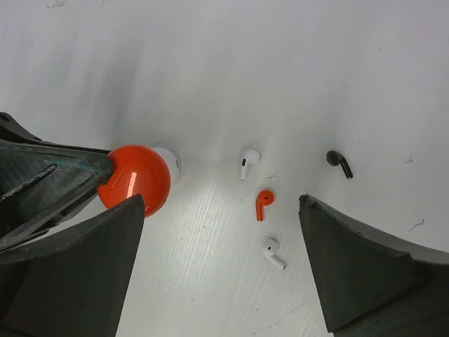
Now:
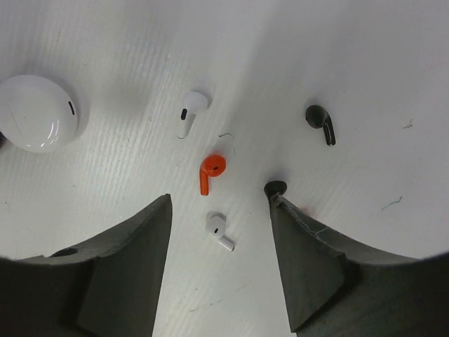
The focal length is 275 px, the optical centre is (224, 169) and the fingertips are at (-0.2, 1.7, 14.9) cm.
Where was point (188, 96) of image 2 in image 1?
[246, 152]
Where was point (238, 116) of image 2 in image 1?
[280, 163]
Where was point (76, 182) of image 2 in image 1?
[173, 215]
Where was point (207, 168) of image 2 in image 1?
[260, 199]
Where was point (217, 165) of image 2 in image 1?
[267, 196]
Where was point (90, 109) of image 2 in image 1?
[187, 166]
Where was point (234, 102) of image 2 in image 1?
[276, 154]
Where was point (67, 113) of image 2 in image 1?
[175, 166]
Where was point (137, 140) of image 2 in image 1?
[214, 184]
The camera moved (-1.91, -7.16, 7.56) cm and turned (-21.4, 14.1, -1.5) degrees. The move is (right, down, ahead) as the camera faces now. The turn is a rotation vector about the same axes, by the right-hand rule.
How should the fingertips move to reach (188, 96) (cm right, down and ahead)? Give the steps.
In image 1: (246, 152)
Lens distortion: small
Without the rotation = (246, 152) rotated by (21.4, -14.1, 1.5) degrees = (178, 39)
Disparity in y = 39 - 96 = -57 px
Pixels from centre = 39 - 169 = -130 px
Depth = (focal length * move down - pixels from centre * move ahead) / disparity = (275 * (-7.16) - (-130) * 7.56) / (-57) = (-1969 - (-982.8)) / (-57) = -986.2 / (-57) = 17.3 cm
Right of the camera = (x - centre x) * depth / focal length = (188 - 224) * 17.3 / 275 = -2.3 cm
Down from the camera = (y - centre y) * depth / focal length = (96 - 169) * 17.3 / 275 = -4.6 cm
From the fingertips = (right, down, depth) - fingertips = (-2.3, -4.6, 17.3) - (-0.2, 1.7, 14.9) = (-2.1, -6.3, 2.4) cm
Between the fingers? no
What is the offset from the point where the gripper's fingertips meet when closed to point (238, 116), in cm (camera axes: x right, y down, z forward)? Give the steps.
In image 1: (280, 163)
Lens distortion: small
Without the rotation = (280, 163) rotated by (21.4, -14.1, 1.5) degrees = (214, 56)
Disparity in y = 56 - 116 = -60 px
Pixels from centre = 56 - 169 = -113 px
Depth = (focal length * move down - pixels from centre * move ahead) / disparity = (275 * (-7.16) - (-113) * 7.56) / (-60) = (-1969 - (-854.28)) / (-60) = -1114.72 / (-60) = 18.6 cm
Right of the camera = (x - centre x) * depth / focal length = (238 - 224) * 18.6 / 275 = 0.9 cm
Down from the camera = (y - centre y) * depth / focal length = (116 - 169) * 18.6 / 275 = -3.6 cm
From the fingertips = (right, down, depth) - fingertips = (0.9, -3.6, 18.6) - (-0.2, 1.7, 14.9) = (1.1, -5.3, 3.7) cm
Between the fingers? no
